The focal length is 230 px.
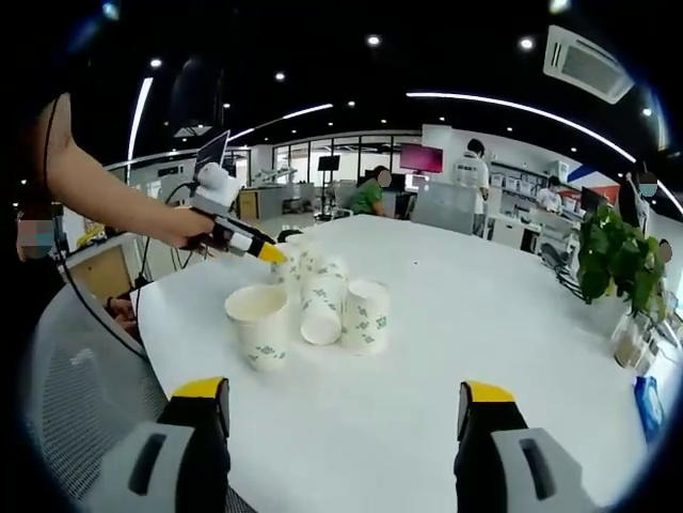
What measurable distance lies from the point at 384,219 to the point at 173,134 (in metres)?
5.555

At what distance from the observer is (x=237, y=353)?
0.898ft

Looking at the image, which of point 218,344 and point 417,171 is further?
point 417,171

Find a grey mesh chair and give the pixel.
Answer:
(64, 363)

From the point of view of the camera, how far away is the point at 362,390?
0.767 feet

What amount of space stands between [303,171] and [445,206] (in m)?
4.517

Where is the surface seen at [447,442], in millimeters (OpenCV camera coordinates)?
(106, 169, 161)

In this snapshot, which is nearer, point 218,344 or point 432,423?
point 432,423

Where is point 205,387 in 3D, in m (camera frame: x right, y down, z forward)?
(-0.063, 0.051, 0.079)

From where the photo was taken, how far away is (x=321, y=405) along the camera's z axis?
0.213m

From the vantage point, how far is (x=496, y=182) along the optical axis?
361.6cm

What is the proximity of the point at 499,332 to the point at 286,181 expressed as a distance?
5461mm

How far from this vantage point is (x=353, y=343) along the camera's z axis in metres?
0.287

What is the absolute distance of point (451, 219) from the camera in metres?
1.451

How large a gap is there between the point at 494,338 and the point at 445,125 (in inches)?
210.36

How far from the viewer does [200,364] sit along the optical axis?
242 millimetres

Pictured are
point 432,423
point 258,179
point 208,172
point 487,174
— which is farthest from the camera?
point 258,179

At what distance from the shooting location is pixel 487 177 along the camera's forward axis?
1815 mm
